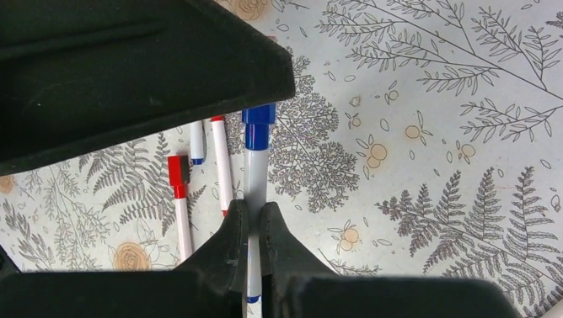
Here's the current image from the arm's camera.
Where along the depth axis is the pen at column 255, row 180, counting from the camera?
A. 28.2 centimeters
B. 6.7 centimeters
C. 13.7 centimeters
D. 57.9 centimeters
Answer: C
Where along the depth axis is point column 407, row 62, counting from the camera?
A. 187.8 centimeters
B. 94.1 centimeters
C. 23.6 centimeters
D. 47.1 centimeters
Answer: C
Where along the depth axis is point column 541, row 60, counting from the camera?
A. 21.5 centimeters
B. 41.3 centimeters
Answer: A
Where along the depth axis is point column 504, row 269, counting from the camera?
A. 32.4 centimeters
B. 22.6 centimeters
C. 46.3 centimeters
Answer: B
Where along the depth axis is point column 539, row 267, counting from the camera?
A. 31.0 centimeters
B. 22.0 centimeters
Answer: B
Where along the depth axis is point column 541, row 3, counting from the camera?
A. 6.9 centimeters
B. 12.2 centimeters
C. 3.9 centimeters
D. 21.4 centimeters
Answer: D
